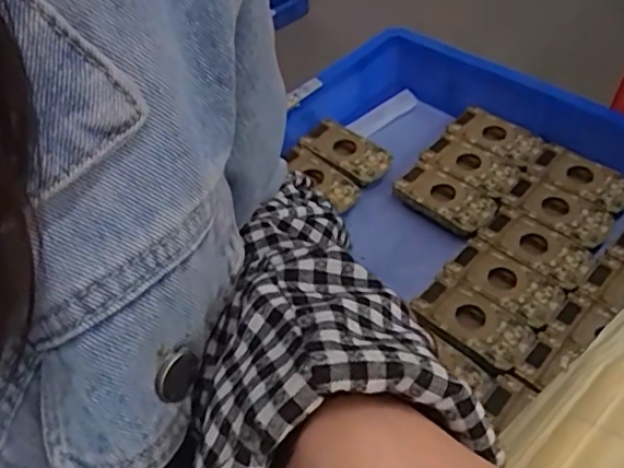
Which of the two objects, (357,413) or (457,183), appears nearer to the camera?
(357,413)

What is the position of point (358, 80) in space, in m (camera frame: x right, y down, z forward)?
(0.056, -0.184, 0.771)

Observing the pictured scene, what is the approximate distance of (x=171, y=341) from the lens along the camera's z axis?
200 mm

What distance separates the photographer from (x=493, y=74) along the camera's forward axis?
0.653 metres

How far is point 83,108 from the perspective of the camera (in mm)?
169

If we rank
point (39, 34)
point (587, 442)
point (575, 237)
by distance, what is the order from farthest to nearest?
point (575, 237), point (587, 442), point (39, 34)

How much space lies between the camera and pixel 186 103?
0.651 feet

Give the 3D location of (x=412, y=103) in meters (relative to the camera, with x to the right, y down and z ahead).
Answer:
(0.114, -0.148, 0.728)

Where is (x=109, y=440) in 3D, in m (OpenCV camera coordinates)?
(-0.057, 0.059, 0.185)

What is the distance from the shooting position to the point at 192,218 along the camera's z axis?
0.640ft

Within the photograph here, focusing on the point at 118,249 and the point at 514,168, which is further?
the point at 514,168

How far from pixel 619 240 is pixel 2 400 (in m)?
0.519

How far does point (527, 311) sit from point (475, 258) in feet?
0.214

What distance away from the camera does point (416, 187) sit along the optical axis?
62.6 centimetres

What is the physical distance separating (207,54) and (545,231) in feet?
1.470

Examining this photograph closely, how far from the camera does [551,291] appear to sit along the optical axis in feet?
1.763

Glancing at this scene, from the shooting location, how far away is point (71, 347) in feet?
0.587

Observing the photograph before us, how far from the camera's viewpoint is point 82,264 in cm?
17.6

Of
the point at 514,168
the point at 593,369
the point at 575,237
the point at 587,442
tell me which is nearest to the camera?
the point at 587,442

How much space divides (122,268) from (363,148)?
1.680ft

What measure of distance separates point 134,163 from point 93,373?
0.059 metres

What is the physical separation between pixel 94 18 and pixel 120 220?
5.5cm

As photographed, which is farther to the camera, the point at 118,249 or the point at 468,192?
the point at 468,192
